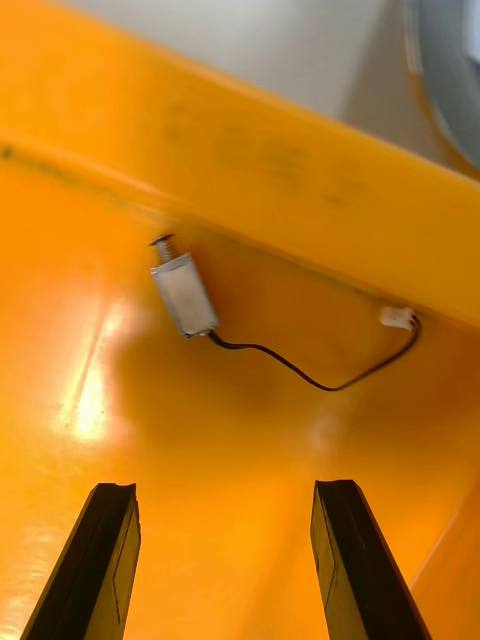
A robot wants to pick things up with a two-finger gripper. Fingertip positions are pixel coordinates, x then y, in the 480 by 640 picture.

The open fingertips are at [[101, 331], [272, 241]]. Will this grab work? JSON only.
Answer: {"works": true}

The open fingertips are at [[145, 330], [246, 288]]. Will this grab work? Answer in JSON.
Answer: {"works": true}

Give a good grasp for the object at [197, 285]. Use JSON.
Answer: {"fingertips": [[133, 316], [243, 267]]}

